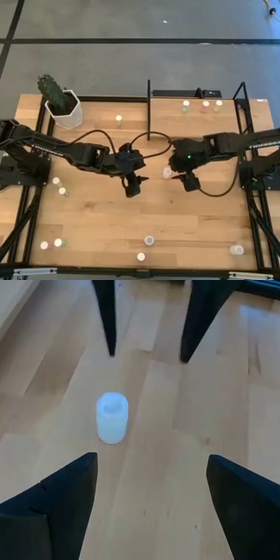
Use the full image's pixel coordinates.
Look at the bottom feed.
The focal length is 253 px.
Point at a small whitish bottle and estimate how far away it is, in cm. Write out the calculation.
Pixel: (111, 418)
Edges: (95, 418), (127, 418)
Apparent span = 127 - 95 = 32 px
Real span: about 3.2 cm
Depth = focal length * real span / apparent span = 253 * 3.2 / 32 = 25.3 cm
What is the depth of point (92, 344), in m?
0.359
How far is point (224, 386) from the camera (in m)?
0.343
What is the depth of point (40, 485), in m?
0.074
